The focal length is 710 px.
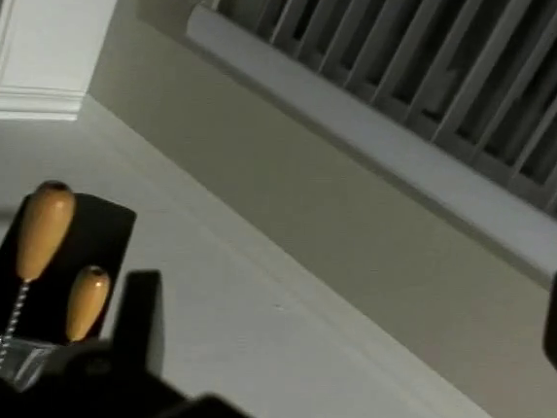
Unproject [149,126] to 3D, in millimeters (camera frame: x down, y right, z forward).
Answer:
(-222, -352, 1915)

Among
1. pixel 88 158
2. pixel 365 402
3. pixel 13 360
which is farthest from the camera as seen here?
pixel 88 158

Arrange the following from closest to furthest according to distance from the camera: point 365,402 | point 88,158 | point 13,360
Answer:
point 13,360, point 365,402, point 88,158

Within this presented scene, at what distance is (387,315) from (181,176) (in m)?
0.626

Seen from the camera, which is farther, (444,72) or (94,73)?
(94,73)

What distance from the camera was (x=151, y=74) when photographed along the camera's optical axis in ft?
6.181

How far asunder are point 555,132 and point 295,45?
2.057 feet

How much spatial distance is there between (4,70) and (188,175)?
0.522 m

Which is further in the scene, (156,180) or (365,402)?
(156,180)

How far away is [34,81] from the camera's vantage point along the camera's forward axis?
1.801m

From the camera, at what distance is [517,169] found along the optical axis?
153.9cm

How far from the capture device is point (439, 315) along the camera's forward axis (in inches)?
63.13

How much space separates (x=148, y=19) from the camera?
1.865m

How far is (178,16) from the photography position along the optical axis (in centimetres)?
182.2

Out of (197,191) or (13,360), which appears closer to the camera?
(13,360)

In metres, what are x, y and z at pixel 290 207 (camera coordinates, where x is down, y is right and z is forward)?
(-0.003, 0.026, 1.757)

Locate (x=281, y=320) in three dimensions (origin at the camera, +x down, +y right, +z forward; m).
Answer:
(0.242, 0.005, 1.540)

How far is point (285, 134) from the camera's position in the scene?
173.9cm

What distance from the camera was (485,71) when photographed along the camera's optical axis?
5.091ft

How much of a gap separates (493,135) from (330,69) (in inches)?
16.06

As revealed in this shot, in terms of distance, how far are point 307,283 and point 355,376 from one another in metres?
0.296

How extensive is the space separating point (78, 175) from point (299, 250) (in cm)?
56.1

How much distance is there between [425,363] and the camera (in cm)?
162.7
